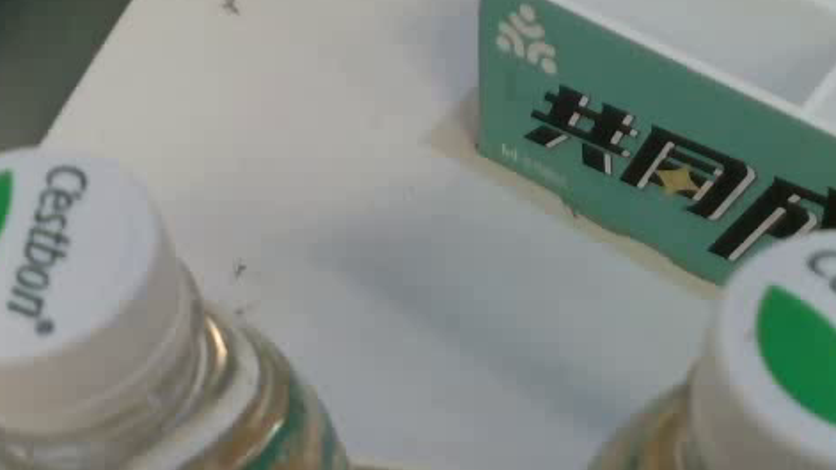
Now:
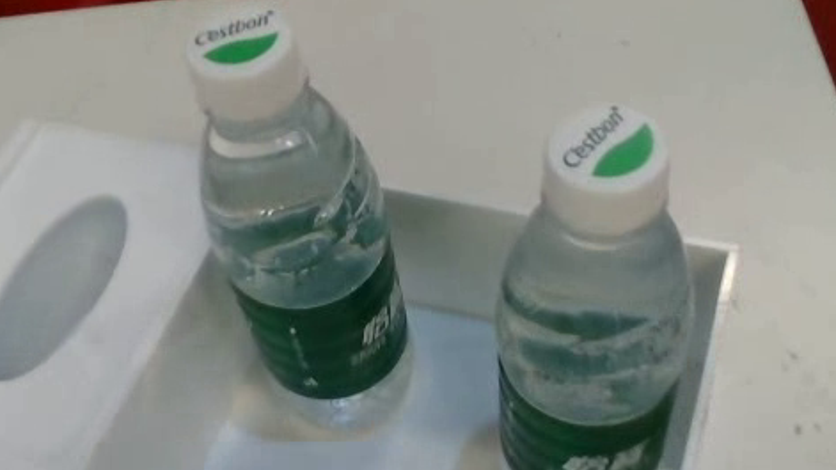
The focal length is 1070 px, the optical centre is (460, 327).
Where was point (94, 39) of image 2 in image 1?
out of view
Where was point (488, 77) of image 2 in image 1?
out of view
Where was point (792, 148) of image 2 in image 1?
out of view
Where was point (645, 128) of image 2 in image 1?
out of view
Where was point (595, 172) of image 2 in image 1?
out of view
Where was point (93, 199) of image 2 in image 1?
out of view
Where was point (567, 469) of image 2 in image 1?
out of view
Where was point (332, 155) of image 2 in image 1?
out of view
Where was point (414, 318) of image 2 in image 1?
out of view
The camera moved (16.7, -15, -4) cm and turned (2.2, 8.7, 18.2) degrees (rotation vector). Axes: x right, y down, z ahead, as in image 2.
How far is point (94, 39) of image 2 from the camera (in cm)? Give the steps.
In image 1: out of view, so can't triangulate
Estimated depth ≈ 61.0 cm
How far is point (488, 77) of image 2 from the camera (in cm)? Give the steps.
In image 1: out of view, so can't triangulate
Estimated depth ≈ 56.7 cm
